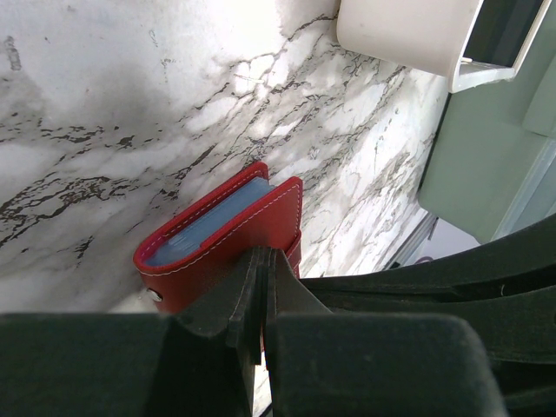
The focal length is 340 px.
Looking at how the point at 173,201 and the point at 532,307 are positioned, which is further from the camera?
the point at 173,201

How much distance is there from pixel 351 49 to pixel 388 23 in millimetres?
28

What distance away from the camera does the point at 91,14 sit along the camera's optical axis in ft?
0.270

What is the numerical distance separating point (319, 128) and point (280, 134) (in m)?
0.036

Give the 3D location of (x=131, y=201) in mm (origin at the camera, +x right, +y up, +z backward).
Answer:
(-50, 4, -114)

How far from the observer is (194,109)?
0.388 feet

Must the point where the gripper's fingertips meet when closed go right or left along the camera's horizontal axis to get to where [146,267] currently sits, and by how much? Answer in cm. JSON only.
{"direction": "left", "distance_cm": 3.9}

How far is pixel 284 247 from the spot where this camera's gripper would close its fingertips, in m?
0.019

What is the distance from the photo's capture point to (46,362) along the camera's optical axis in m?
0.031

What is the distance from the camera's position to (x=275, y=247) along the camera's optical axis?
0.519 ft

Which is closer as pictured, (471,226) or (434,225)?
(471,226)

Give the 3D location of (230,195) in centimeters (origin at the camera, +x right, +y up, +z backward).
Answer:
(-2.2, 0.8, -14.7)

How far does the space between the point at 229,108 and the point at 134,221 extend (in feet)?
0.181

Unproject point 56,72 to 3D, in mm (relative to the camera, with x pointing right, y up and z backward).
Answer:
(-54, 34, -81)

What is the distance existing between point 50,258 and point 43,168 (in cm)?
2.8

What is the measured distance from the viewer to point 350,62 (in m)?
0.188

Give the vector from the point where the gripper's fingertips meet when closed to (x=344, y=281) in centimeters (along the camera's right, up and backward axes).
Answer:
(3.4, -1.1, 0.0)

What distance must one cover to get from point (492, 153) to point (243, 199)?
35.6 centimetres

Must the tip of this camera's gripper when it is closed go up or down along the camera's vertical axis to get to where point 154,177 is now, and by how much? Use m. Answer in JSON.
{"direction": "up", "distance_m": 0.031}

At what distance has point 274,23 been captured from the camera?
13.1 centimetres

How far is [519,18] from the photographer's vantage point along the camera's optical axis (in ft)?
0.945

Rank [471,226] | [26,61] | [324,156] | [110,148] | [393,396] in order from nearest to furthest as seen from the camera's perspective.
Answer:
[393,396], [26,61], [110,148], [324,156], [471,226]

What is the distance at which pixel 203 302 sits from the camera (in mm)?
85

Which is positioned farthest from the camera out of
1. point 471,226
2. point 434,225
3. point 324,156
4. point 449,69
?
point 434,225

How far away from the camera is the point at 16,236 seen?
0.294 feet
